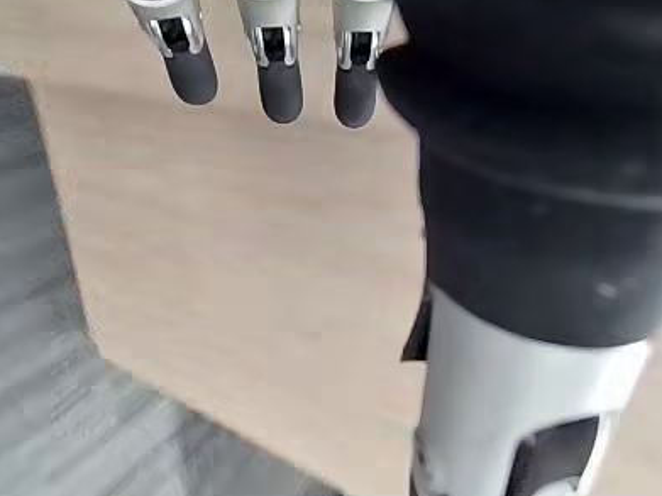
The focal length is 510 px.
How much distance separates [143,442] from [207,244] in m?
0.646

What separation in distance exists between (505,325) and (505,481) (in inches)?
0.99

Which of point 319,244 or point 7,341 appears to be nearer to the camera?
point 319,244

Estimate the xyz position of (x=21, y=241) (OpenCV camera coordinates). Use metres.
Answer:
(-0.447, -0.011, 0.749)

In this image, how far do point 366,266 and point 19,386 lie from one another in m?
0.624

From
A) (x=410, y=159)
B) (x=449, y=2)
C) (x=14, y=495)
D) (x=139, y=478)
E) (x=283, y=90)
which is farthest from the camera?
(x=139, y=478)

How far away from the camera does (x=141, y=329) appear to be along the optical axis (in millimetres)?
775

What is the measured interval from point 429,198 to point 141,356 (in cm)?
81.8

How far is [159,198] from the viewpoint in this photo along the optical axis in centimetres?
61.9

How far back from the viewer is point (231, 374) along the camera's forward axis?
0.675 m

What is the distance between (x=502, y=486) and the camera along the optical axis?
7.2cm

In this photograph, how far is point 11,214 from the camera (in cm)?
72.7

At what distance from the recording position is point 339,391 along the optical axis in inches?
22.51

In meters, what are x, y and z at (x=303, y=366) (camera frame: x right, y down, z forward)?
(-0.030, 0.133, 0.591)

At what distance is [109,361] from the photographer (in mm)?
940

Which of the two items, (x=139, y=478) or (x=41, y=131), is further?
(x=139, y=478)

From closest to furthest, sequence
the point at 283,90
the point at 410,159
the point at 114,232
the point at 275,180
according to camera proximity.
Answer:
the point at 283,90 → the point at 410,159 → the point at 275,180 → the point at 114,232

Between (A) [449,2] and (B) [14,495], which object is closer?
(A) [449,2]

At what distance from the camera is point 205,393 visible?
28.93 inches

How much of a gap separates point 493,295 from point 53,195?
843mm

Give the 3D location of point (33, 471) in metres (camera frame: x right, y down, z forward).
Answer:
(-0.475, 0.354, 0.854)

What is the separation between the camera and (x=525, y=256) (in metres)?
0.055

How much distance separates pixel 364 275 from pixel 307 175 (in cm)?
10.9
